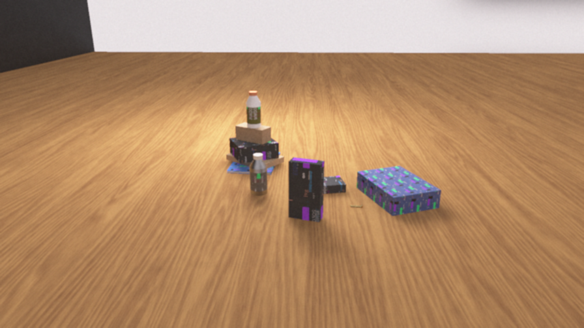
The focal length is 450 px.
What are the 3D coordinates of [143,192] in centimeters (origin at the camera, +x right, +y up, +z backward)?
(-49.1, -9.4, -148.3)

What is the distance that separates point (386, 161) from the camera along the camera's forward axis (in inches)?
69.94

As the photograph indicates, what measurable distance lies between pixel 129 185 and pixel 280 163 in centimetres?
56.0

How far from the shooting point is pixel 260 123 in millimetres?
1689

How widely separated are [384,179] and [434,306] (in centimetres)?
56.3

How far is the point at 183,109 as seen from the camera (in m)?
2.632

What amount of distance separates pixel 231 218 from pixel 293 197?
0.193 metres

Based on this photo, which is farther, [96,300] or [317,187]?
[317,187]

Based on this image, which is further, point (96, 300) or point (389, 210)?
point (389, 210)

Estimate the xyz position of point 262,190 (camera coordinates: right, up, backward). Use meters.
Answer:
(-0.096, -0.086, -1.452)

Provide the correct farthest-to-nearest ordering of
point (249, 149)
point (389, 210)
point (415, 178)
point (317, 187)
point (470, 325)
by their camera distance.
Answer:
point (249, 149) → point (415, 178) → point (389, 210) → point (317, 187) → point (470, 325)

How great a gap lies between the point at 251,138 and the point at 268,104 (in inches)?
43.75

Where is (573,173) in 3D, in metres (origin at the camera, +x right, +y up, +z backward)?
(1.035, -0.035, -1.648)

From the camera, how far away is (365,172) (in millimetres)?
1491

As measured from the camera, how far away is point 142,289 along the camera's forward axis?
97.8 centimetres

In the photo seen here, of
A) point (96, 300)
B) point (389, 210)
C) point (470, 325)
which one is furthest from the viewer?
point (389, 210)

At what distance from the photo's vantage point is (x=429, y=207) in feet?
4.444

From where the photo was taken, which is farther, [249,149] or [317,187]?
[249,149]

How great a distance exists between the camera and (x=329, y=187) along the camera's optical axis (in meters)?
1.464

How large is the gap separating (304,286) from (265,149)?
2.522 feet

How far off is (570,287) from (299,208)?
0.679 metres

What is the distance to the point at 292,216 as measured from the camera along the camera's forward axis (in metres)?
1.302

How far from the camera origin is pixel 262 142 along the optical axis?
5.472ft
